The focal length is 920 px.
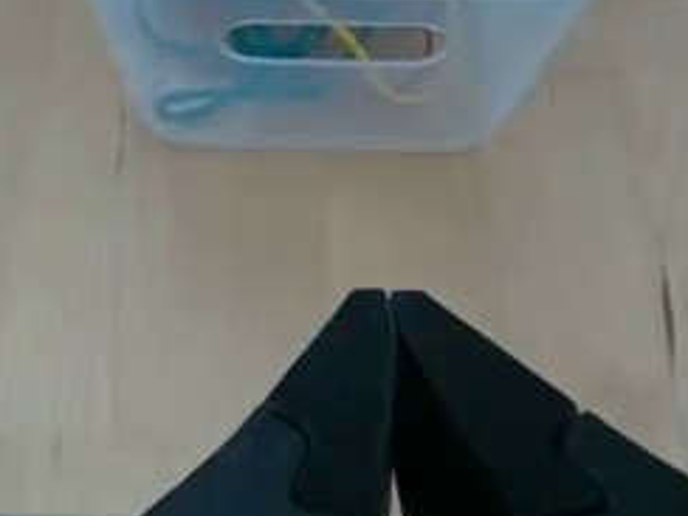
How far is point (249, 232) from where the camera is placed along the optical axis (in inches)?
10.78

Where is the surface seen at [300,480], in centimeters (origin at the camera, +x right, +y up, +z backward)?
(-0.3, -1.5, -6.4)

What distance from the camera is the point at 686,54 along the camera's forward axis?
31.8 cm

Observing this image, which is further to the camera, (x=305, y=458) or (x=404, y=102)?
(x=404, y=102)

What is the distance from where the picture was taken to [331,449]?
69mm

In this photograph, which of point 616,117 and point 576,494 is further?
point 616,117

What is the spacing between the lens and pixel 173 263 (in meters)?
0.267

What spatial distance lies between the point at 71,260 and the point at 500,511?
0.219 metres

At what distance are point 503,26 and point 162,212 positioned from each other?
114 millimetres

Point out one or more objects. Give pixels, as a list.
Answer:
- clear bin (117, 15)

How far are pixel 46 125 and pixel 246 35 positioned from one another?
86mm

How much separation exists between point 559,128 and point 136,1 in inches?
5.84

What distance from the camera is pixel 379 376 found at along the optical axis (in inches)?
3.27

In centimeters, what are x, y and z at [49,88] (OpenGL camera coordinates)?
(-9.7, 5.5, -29.0)

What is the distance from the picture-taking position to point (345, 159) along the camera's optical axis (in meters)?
0.289

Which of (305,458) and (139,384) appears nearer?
(305,458)

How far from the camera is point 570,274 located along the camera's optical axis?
0.277m

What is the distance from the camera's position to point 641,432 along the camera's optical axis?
258 millimetres
